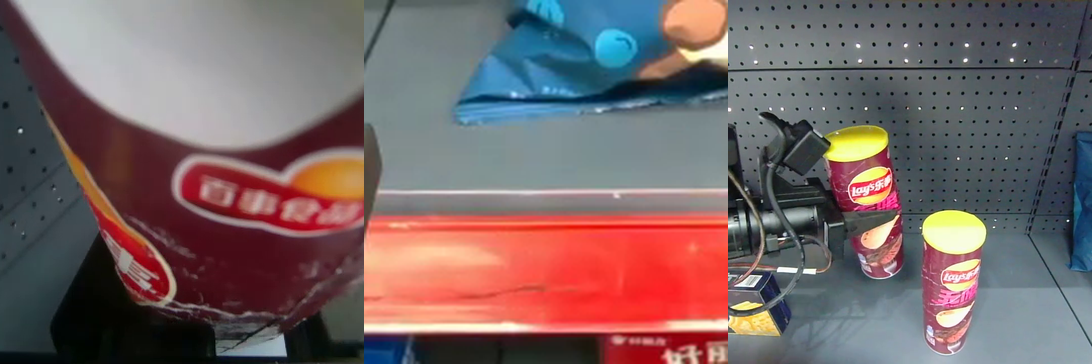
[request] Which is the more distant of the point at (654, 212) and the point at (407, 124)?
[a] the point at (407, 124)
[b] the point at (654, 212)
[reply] a
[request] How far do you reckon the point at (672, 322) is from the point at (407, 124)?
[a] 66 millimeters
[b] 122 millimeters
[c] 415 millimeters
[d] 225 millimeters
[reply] b
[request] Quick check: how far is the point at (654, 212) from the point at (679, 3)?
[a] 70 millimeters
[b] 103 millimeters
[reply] a
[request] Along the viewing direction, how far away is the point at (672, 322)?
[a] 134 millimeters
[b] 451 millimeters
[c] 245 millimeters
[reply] c
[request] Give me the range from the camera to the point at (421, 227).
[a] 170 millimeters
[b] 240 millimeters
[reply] b
